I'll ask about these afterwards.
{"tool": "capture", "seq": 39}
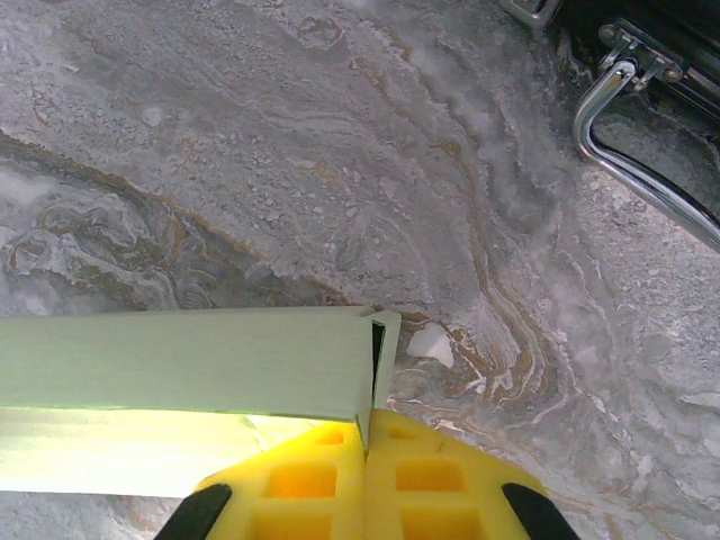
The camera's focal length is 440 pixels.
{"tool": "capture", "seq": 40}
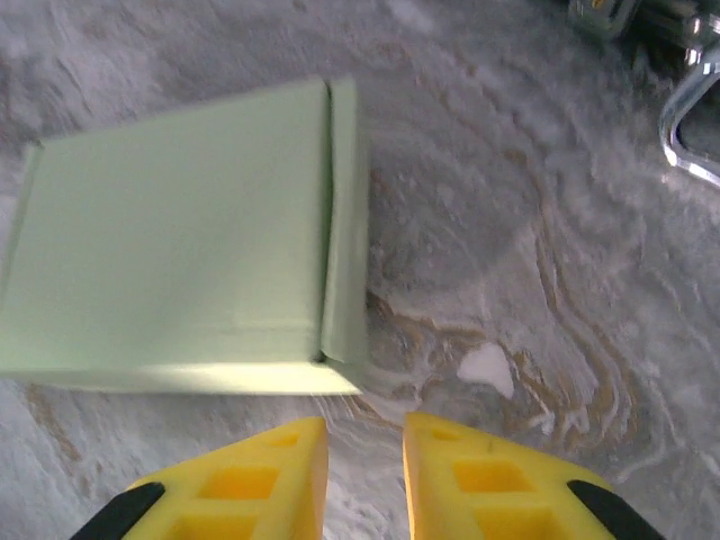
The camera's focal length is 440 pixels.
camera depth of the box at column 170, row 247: 15.5 centimeters
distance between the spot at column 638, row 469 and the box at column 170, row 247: 18.0 centimeters
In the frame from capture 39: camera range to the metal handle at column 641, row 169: 18.4 centimeters
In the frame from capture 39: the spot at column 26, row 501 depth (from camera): 22.1 centimeters
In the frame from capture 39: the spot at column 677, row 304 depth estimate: 19.0 centimeters
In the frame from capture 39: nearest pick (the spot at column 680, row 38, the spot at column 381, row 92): the spot at column 680, row 38
